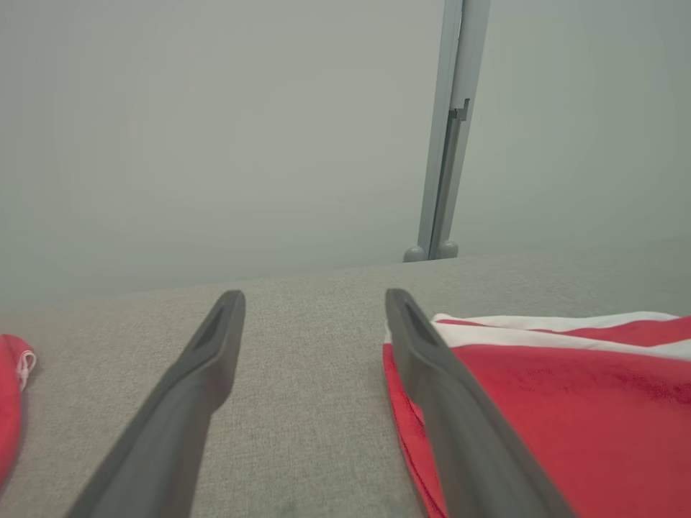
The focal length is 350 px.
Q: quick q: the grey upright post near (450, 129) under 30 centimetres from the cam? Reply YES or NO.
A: NO.
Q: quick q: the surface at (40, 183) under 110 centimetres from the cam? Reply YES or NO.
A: YES.
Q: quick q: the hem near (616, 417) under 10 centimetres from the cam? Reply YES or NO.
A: NO.
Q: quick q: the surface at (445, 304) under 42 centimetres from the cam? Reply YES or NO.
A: YES.
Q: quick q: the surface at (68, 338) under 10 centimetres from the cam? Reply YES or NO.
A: NO.
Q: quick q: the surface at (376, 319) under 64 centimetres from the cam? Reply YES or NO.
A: YES.
